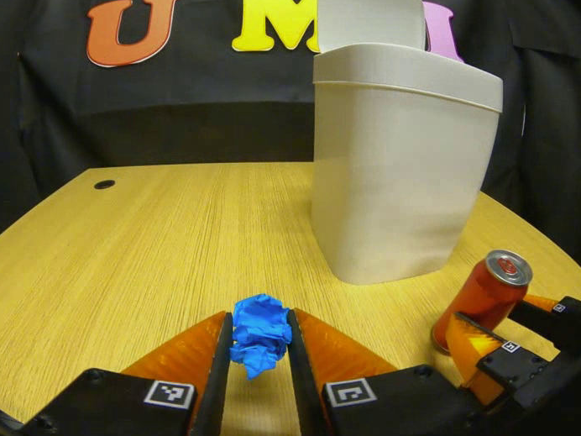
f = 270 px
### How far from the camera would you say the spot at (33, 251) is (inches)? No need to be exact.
10 inches

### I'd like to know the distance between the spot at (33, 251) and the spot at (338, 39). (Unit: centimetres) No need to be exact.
56 centimetres

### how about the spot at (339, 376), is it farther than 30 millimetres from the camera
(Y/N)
Y

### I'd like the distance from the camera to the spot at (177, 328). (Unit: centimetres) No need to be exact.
21 centimetres

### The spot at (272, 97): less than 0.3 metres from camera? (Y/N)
N

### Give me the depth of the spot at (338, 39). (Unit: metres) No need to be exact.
0.29 metres

